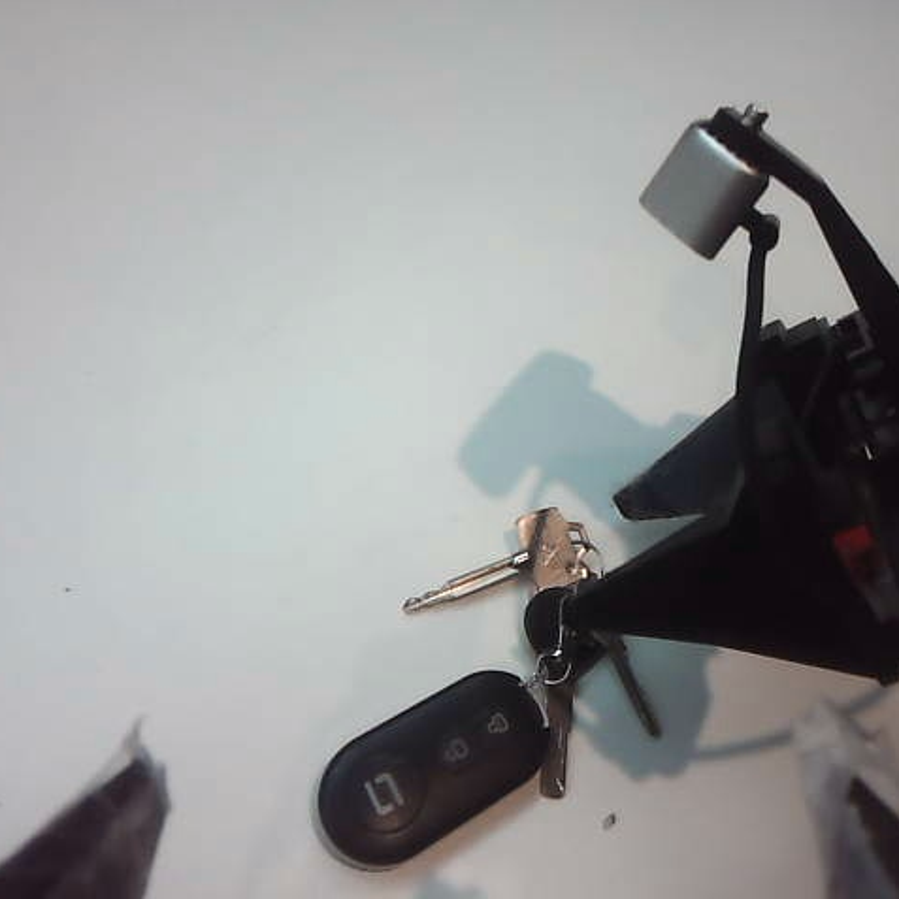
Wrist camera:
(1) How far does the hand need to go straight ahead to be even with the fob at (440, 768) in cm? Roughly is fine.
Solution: Approximately 10 cm
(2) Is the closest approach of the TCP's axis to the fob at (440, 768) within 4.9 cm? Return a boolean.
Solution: False
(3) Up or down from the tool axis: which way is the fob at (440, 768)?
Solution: Down
